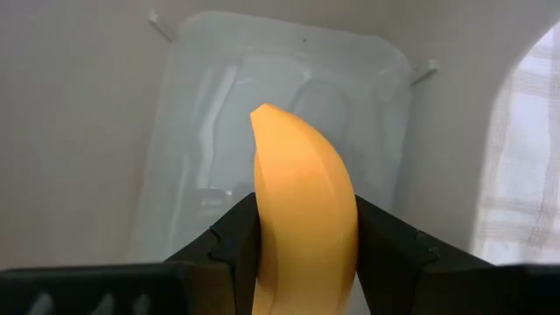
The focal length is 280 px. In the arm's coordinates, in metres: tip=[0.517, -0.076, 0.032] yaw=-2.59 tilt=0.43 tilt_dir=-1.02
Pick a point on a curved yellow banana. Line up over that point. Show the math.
Curved yellow banana: pixel (301, 189)
Going straight down, the gripper lands at: (308, 210)
Gap right in the picture ≈ -0.004 m
Gap up in the picture ≈ 0.008 m
Picture right, in the arm's axes = (cos(yaw), sin(yaw)) = (cos(-2.59), sin(-2.59)) = (-0.852, -0.524)
Picture up, in the arm's axes = (-sin(yaw), cos(yaw)) = (0.524, -0.852)
Move = gap right × picture right + gap up × picture up = -0.004 × (-0.852, -0.524) + 0.008 × (0.524, -0.852) = (0.008, -0.005) m
Target = tip + move = (0.517, -0.076) + (0.008, -0.005) = (0.525, -0.081) m
Length of the move = √(0.008² + (-0.005)²) = 0.009 m
Lined up before the move (within 0.02 m)? 0.009 < 0.02, so yes
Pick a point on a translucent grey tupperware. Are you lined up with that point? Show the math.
Translucent grey tupperware: pixel (197, 131)
Going straight down, the gripper lands at: (308, 210)
Gap right in the picture ≈ -0.051 m
Gap up in the picture ≈ 0.035 m
Picture right, in the arm's axes = (cos(yaw), sin(yaw)) = (cos(-2.59), sin(-2.59)) = (-0.852, -0.524)
Picture up, in the arm's axes = (-sin(yaw), cos(yaw)) = (0.524, -0.852)
Move = gap right × picture right + gap up × picture up = -0.051 × (-0.852, -0.524) + 0.035 × (0.524, -0.852) = (0.062, -0.003) m
Target = tip + move = (0.517, -0.076) + (0.062, -0.003) = (0.579, -0.079) m
Length of the move = √(0.062² + (-0.003)²) = 0.062 m
Lined up (within 0.02 m)? 0.062 ≥ 0.02, so no
